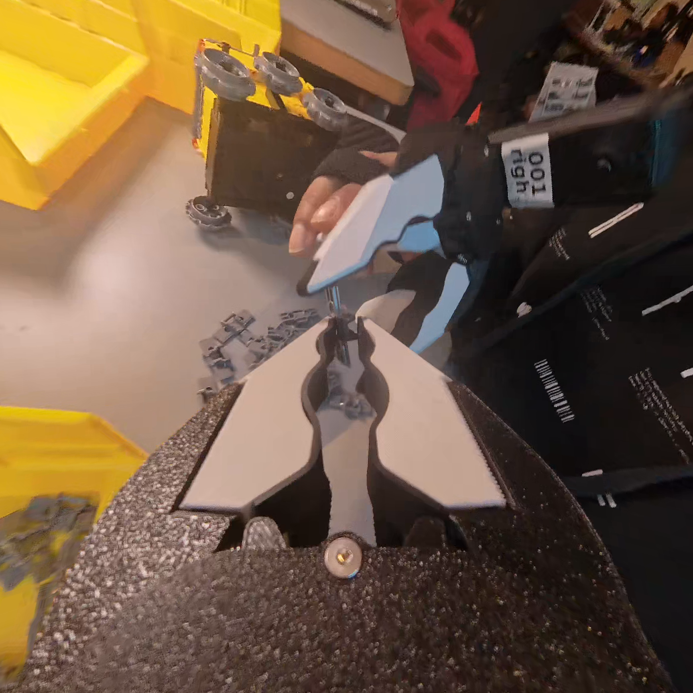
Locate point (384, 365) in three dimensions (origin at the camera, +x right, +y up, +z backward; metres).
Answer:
(0.012, -0.007, -0.104)

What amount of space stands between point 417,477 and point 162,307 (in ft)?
0.856

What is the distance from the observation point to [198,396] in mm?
238

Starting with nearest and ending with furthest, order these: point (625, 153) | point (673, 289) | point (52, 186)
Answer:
point (625, 153), point (673, 289), point (52, 186)

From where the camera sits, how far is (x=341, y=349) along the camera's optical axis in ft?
0.484

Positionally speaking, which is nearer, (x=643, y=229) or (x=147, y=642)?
(x=147, y=642)

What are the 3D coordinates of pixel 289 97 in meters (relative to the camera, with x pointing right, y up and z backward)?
(-0.050, 0.218, -0.289)

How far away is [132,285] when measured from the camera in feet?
0.865

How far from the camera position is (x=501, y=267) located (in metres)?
0.347

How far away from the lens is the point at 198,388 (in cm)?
24.1

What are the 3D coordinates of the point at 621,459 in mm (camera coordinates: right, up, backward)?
(174, -72, -197)

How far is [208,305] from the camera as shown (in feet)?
0.915

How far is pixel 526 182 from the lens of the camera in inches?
7.57

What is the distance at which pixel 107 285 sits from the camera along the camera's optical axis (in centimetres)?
25.6

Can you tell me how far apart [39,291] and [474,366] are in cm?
36.7

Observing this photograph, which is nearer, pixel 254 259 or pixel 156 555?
pixel 156 555

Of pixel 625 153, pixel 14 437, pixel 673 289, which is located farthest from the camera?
pixel 673 289

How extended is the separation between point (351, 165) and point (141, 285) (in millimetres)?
198

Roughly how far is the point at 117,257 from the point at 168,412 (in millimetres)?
143

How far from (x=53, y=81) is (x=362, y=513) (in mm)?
511

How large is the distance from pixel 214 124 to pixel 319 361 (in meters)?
0.242

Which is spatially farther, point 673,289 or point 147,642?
point 673,289

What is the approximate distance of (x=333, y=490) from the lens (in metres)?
0.238
